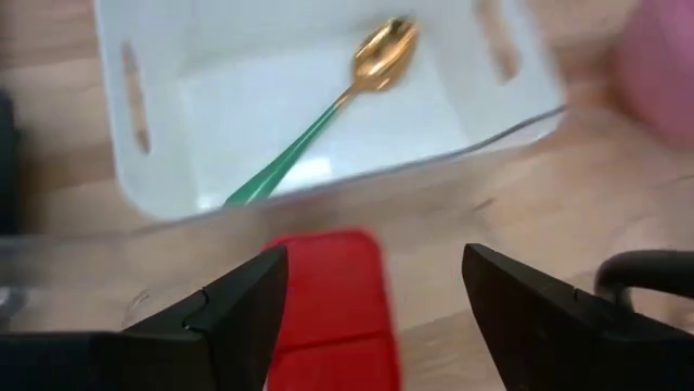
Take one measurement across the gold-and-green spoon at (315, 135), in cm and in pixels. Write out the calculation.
True span ≈ 15.3 cm
Opposite edges: (262, 198), (413, 23)
Span in pixels = √((413 - 262)² + (198 - 23)²) = 231 px
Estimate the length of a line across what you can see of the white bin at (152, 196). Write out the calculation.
True span ≈ 19.6 cm
Opposite edges: (108, 110), (550, 110)
Span in pixels = 550 - 108 = 442 px
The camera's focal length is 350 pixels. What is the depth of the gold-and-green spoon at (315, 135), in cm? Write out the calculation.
Distance = focal length · true span / span in pixels = 350 · 15.3 / 231 = 23.2 cm
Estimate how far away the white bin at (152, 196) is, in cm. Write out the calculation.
Distance = focal length · true span / span in pixels = 350 · 19.6 / 442 = 15.5 cm
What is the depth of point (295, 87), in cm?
23.6
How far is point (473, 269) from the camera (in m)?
0.100
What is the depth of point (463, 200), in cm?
23.2
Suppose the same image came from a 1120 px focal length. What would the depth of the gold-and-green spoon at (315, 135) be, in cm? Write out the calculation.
Distance = focal length · true span / span in pixels = 1120 · 15.3 / 231 = 74.2 cm
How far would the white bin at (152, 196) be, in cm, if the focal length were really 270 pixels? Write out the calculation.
Distance = focal length · true span / span in pixels = 270 · 19.6 / 442 = 12.0 cm
